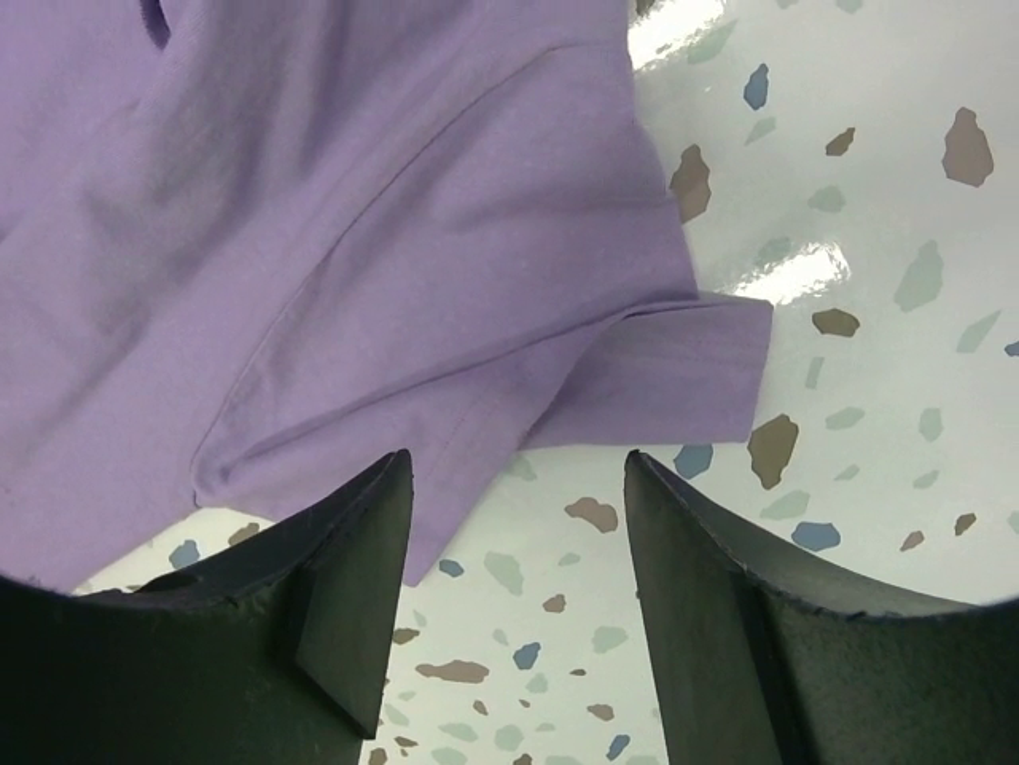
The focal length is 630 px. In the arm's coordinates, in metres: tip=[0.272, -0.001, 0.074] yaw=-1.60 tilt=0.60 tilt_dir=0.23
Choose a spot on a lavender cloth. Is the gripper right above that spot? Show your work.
Lavender cloth: pixel (320, 235)
Going straight down, the gripper lands at: (552, 389)
Error right in the picture ≈ -0.076 m
Error up in the picture ≈ 0.050 m
Picture right, in the arm's axes = (cos(yaw), sin(yaw)) = (cos(-1.60), sin(-1.60)) = (-0.029, -1.000)
Picture up, in the arm's axes = (-sin(yaw), cos(yaw)) = (1.000, -0.029)
Move = error right × picture right + error up × picture up = -0.076 × (-0.029, -1.000) + 0.050 × (1.000, -0.029) = (0.052, 0.075) m
Target = tip + move = (0.272, -0.001) + (0.052, 0.075) = (0.324, 0.074) m
Length of the move = √(0.052² + 0.075²) = 0.091 m
Lined up (within 0.02 m)? 0.091 ≥ 0.02, so no
